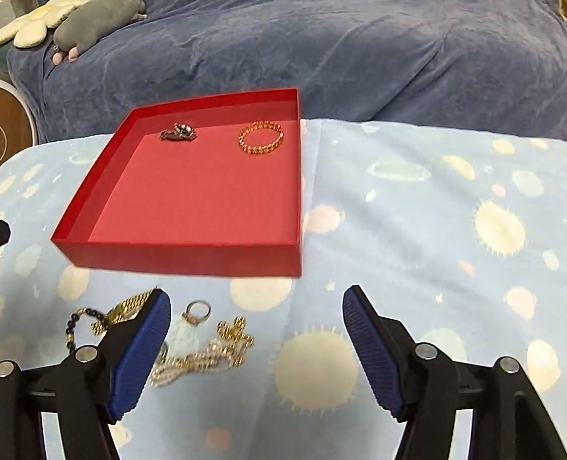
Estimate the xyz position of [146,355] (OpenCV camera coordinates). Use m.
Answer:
(-0.041, 0.039, 0.083)

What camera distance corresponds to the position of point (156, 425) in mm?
183

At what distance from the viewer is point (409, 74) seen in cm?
68.1

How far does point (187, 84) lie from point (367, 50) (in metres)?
0.512

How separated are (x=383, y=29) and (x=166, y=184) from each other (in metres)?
0.683

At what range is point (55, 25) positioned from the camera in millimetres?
767

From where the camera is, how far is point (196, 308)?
0.804 feet

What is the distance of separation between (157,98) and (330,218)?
2.610 feet

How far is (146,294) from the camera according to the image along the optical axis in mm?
253

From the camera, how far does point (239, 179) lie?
0.336 meters

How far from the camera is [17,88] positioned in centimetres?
78.2

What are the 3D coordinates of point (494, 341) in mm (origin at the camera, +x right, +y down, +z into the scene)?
(171, 92, 196)

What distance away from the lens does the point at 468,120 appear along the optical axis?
70.6 cm

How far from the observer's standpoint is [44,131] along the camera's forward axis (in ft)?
3.090

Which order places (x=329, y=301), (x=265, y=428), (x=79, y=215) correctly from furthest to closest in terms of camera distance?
(x=79, y=215) → (x=329, y=301) → (x=265, y=428)

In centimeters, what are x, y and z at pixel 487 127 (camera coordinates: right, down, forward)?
(58.2, -27.3, 70.1)

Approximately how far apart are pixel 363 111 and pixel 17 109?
1249 mm

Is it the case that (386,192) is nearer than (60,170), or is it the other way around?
(386,192)

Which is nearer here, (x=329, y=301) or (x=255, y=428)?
(x=255, y=428)

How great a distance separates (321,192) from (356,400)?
19.8 cm

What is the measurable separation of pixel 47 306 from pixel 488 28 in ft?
3.794

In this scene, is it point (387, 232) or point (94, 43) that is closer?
point (387, 232)

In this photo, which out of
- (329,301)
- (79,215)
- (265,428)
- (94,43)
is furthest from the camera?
(94,43)
